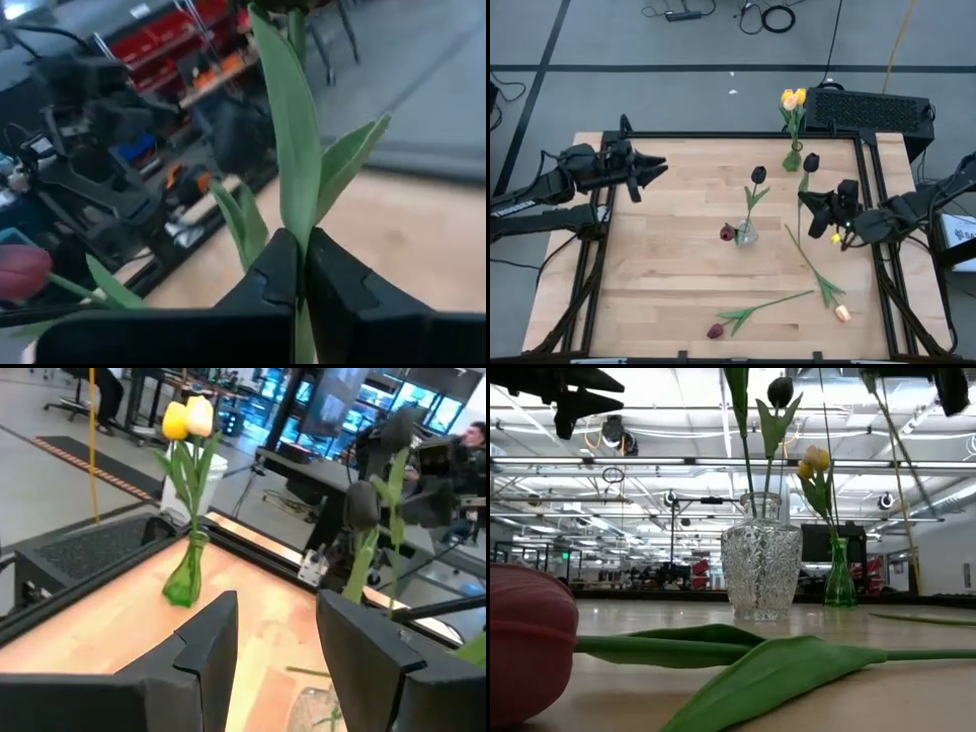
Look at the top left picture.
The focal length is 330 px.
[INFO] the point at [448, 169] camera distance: 49.0 centimetres
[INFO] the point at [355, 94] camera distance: 315.0 centimetres
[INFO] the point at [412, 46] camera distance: 336.9 centimetres
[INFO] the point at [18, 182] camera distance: 237.5 centimetres
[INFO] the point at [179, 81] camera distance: 439.5 centimetres
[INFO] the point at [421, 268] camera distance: 40.2 centimetres
